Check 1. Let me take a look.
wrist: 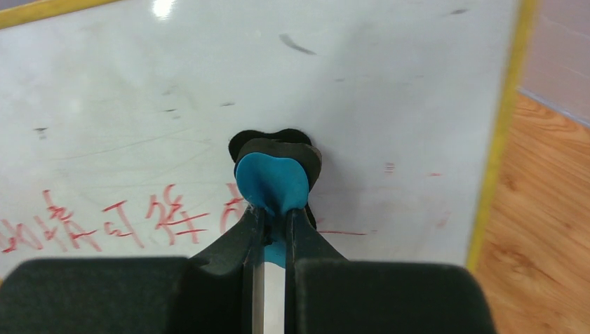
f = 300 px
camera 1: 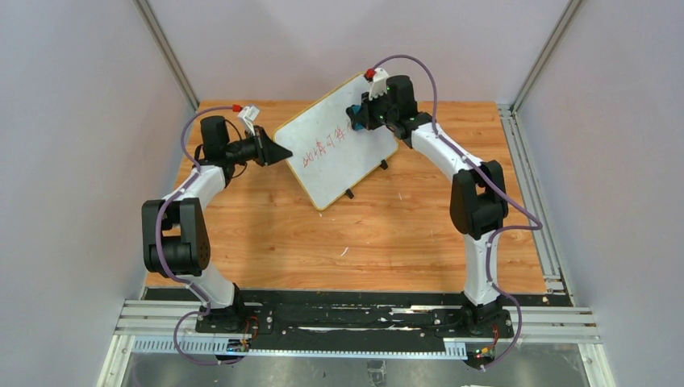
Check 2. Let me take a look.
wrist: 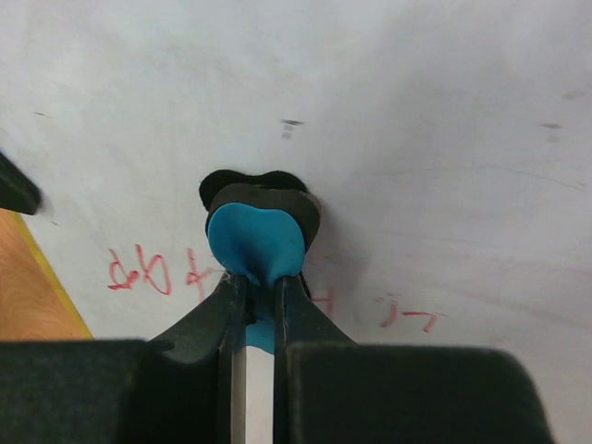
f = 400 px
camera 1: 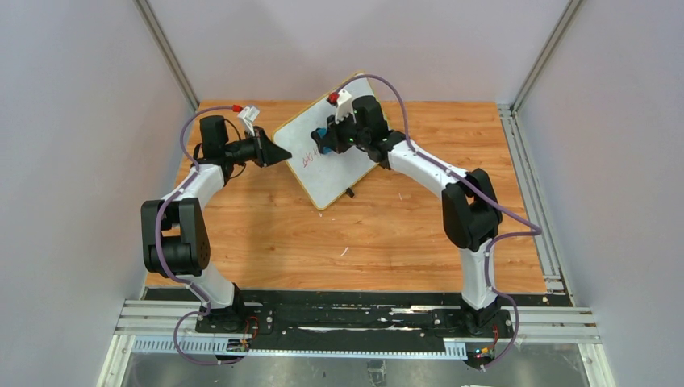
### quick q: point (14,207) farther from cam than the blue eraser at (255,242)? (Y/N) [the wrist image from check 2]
Y

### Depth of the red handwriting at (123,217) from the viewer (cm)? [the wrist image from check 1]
17.0 cm

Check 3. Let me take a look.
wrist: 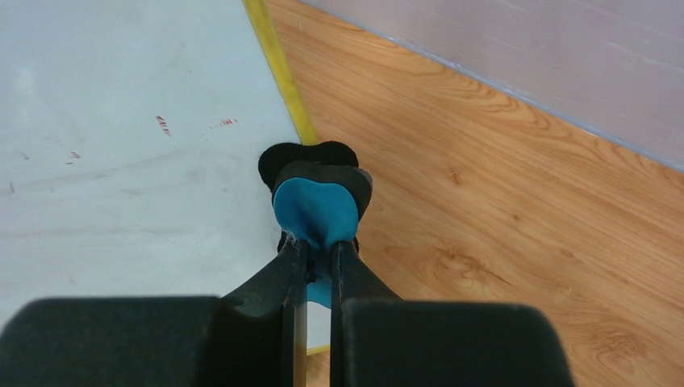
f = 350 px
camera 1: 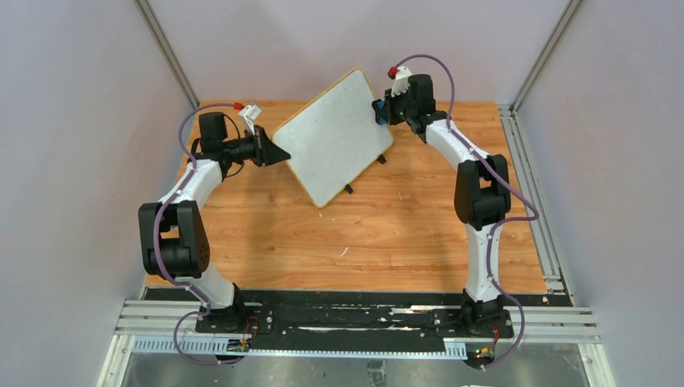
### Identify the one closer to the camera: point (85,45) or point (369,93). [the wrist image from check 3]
Point (85,45)

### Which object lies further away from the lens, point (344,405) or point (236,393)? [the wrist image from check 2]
Point (236,393)

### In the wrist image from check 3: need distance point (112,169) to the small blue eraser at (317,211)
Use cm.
8.6 cm

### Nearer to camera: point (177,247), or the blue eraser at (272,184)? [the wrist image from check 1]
The blue eraser at (272,184)

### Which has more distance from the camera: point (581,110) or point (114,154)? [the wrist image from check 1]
Point (581,110)

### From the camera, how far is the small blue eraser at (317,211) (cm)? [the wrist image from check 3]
11.8 cm

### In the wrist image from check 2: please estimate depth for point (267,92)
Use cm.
12.3 cm

